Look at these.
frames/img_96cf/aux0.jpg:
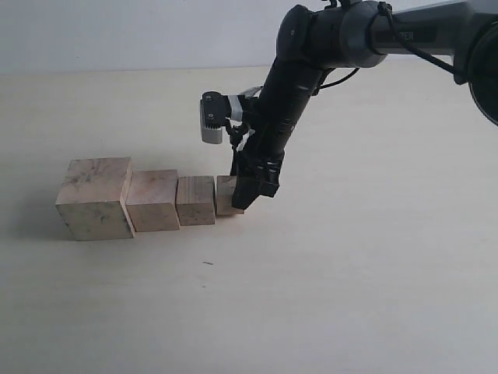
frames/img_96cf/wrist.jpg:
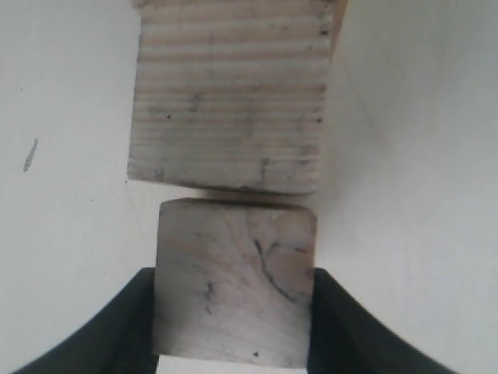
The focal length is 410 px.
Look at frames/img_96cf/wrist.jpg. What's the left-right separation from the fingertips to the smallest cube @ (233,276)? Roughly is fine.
right: 1mm
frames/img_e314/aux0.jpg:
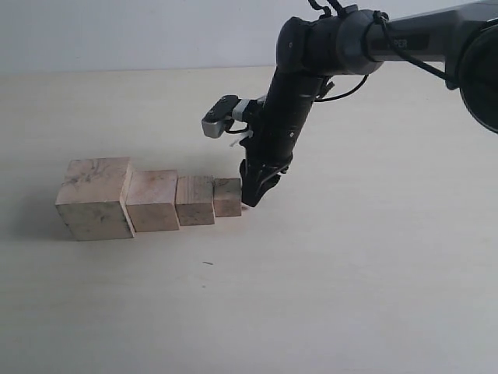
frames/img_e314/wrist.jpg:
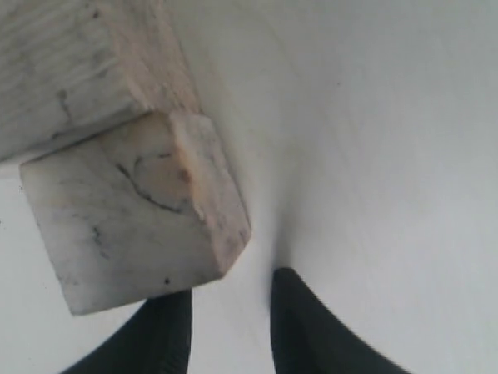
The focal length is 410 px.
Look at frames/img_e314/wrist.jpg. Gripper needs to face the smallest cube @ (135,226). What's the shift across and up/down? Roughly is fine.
left: 19mm / up: 33mm
